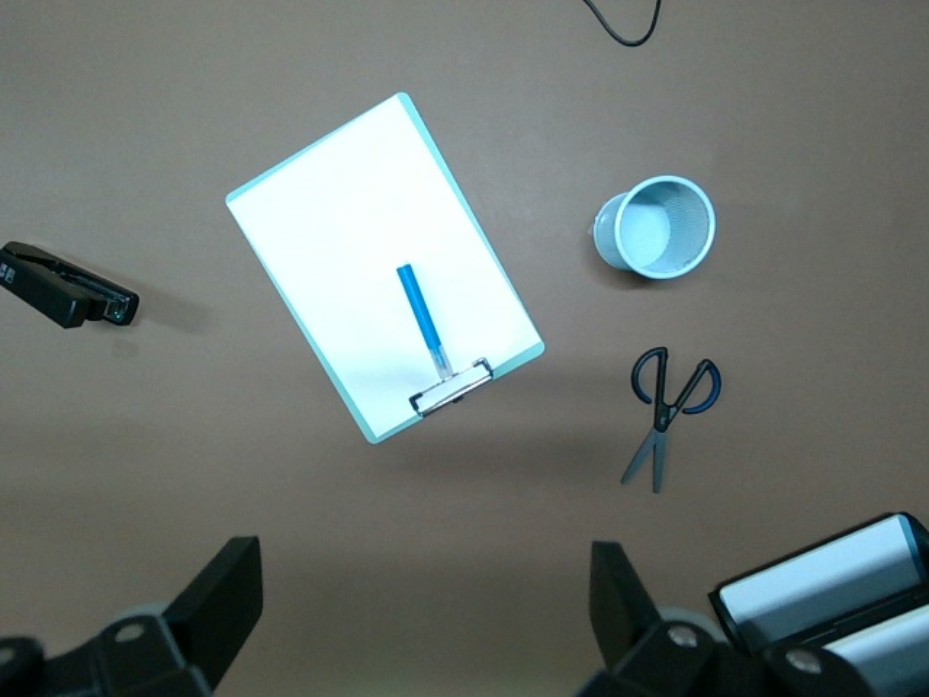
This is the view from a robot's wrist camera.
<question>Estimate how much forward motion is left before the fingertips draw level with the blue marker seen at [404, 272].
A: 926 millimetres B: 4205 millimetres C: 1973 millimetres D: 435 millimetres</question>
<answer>D</answer>
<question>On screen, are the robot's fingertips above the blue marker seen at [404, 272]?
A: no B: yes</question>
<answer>A</answer>
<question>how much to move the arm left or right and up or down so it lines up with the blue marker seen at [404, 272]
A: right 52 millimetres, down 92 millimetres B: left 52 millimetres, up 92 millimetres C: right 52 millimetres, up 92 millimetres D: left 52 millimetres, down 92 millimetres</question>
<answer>B</answer>
